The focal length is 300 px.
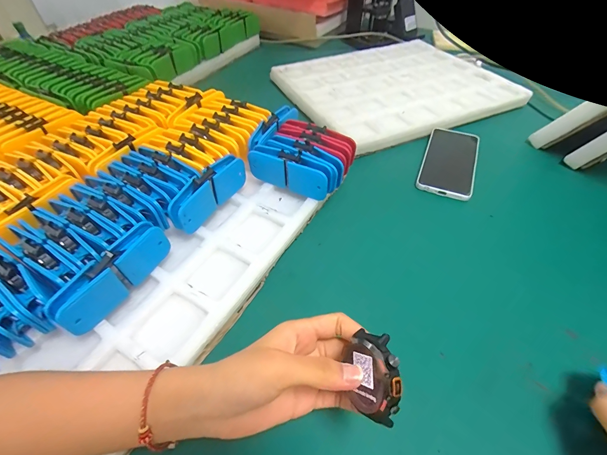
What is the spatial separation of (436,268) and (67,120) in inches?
21.91

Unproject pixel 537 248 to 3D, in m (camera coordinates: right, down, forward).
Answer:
(0.298, 0.027, 0.381)

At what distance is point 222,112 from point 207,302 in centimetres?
29.2

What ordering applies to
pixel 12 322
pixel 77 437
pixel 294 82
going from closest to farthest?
pixel 77 437 → pixel 12 322 → pixel 294 82

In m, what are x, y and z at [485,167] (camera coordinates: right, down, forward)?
(0.290, -0.096, 0.476)

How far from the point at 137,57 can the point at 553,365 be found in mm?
805

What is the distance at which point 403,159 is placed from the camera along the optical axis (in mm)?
495

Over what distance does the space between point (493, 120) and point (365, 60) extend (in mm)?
327

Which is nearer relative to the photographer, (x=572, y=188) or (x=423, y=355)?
(x=423, y=355)

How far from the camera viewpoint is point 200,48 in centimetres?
67.8

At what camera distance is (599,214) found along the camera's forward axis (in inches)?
16.52

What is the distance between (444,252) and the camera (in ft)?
1.29

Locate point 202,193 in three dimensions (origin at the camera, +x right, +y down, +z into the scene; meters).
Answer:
(-0.117, -0.039, 0.347)

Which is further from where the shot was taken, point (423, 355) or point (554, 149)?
point (554, 149)

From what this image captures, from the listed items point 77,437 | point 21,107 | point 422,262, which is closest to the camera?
point 77,437

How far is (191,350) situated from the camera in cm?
27.0

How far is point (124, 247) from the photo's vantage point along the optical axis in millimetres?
289

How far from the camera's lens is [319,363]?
193mm

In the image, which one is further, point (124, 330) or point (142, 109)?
point (142, 109)

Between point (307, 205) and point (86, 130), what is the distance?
331 mm

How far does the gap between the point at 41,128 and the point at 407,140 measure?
0.56 metres

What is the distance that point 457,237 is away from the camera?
1.328ft

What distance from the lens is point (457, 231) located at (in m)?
0.41
